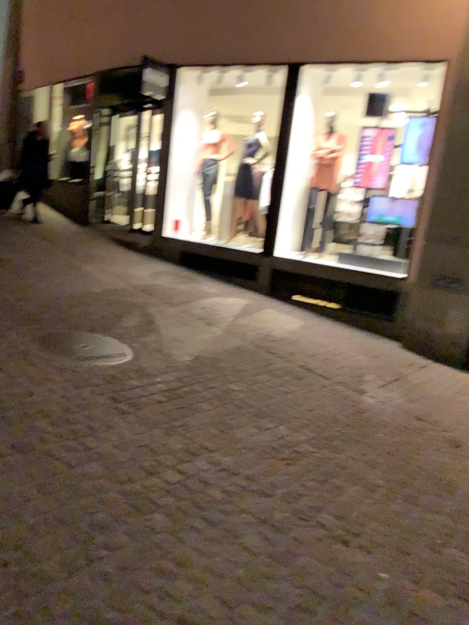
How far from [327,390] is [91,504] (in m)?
2.64

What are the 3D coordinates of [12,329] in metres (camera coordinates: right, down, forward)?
(-1.61, 0.12, 3.89)

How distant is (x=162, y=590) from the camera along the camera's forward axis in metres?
1.78

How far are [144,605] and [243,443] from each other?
4.60 feet

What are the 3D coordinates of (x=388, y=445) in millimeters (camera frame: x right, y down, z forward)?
(1018, 885, 3569)

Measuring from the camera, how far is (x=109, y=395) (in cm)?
322

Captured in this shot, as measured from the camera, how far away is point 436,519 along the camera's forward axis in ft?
9.10

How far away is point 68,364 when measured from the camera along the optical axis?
11.5 feet

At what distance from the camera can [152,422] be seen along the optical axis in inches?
118

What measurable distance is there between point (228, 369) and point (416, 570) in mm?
2235

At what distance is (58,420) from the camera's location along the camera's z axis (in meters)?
2.73

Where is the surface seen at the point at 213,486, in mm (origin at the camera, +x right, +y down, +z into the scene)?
(-99, 810, 2501)

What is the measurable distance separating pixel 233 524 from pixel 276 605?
438 mm

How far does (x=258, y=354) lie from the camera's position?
488 centimetres

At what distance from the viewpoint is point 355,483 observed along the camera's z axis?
292 centimetres

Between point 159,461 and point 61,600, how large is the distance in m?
0.99

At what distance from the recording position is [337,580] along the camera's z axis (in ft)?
6.79

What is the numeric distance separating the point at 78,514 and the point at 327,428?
6.47 feet
